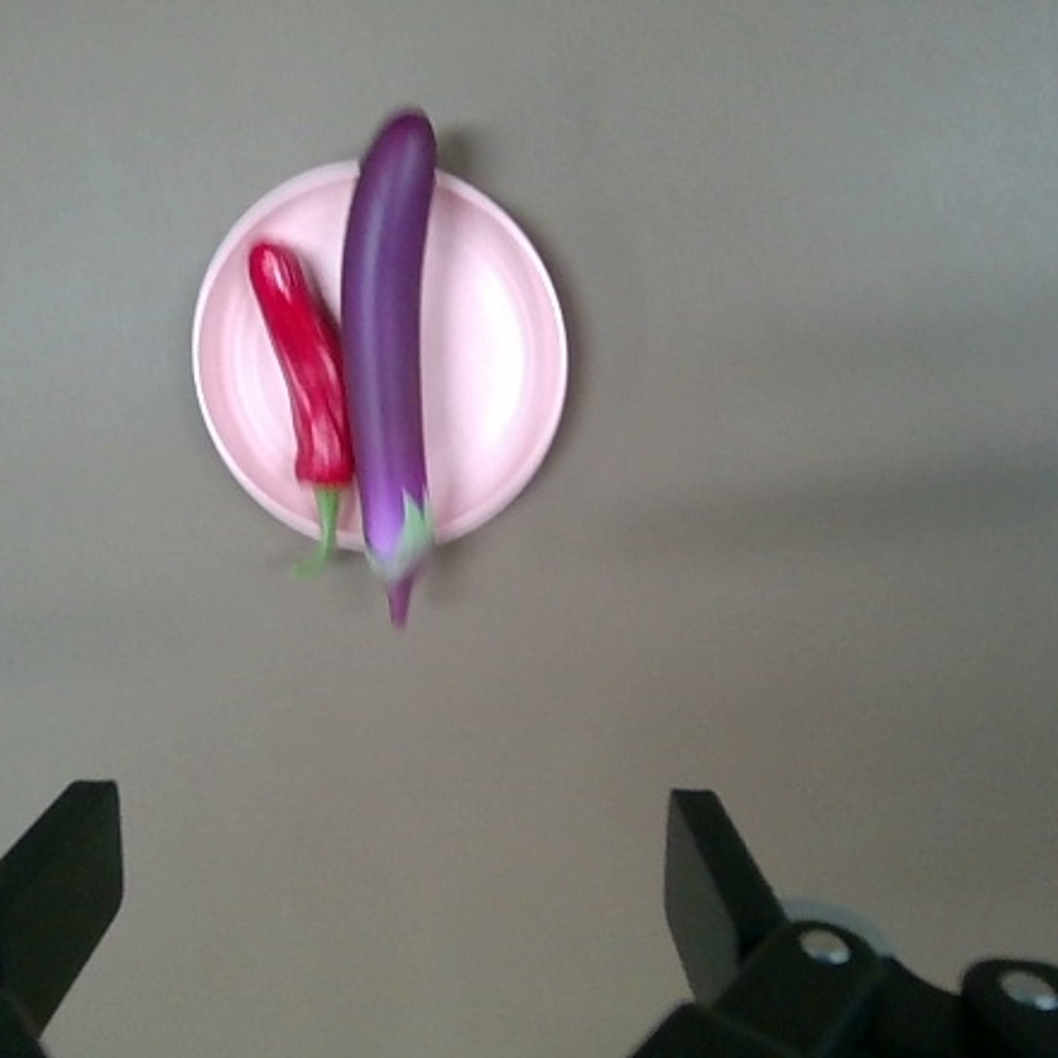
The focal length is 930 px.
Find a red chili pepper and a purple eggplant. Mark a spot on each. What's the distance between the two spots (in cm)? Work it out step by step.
Red chili pepper: pixel (305, 337), depth ≈ 47.2 cm
Purple eggplant: pixel (394, 188), depth ≈ 42.1 cm
Difference in the image plane ≈ 7.6 cm
Depth difference = 47.2 - 42.1 = 5.1 cm
Total distance = sqrt(difference in the image plane^2 + depth difference^2) = sqrt(7.6^2 + 5.1^2) = 9.2 cm
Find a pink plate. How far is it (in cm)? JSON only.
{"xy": [490, 320], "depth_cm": 49.1}
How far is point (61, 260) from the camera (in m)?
0.516
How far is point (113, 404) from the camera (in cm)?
53.0
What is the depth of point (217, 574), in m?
0.542
